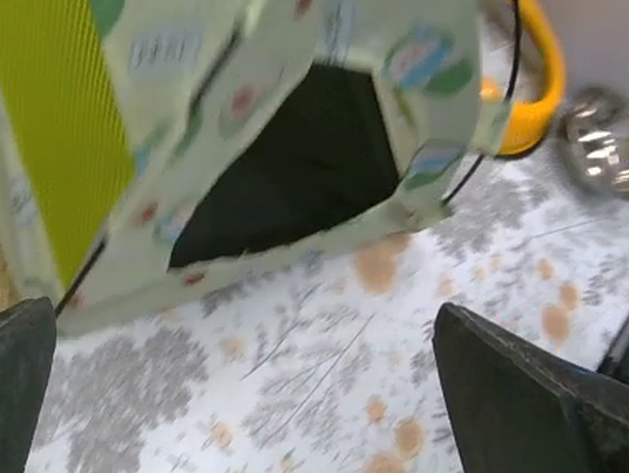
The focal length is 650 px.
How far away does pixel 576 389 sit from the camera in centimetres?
9.8

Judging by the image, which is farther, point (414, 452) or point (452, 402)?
point (414, 452)

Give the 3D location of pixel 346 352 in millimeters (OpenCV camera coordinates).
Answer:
(24, 92, 522)

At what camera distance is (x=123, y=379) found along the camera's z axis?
1.384 ft

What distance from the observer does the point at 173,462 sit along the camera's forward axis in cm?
42.4

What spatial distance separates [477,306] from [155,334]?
31.0 cm

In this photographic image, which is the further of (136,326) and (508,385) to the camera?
(136,326)

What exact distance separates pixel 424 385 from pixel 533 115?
0.990ft

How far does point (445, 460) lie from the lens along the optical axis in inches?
21.46

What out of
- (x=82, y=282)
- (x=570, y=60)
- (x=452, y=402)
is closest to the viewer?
(x=452, y=402)

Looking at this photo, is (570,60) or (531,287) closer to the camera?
(531,287)

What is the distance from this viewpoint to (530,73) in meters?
0.750

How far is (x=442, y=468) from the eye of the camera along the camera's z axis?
0.541m

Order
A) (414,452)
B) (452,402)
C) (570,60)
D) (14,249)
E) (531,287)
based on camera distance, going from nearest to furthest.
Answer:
(452,402) < (14,249) < (414,452) < (531,287) < (570,60)

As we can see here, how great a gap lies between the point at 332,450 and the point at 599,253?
40.8 centimetres

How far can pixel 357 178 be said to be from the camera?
0.478 meters

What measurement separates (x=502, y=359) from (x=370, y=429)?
42.0 centimetres

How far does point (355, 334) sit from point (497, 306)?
0.167 meters

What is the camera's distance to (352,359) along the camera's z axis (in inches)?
20.61

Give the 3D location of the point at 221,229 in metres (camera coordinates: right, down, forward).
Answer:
(-0.061, -0.004, 0.420)

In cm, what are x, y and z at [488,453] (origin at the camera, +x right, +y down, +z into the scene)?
(3.2, 4.0, 12.2)

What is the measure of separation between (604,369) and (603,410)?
0.656 metres

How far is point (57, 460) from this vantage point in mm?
386
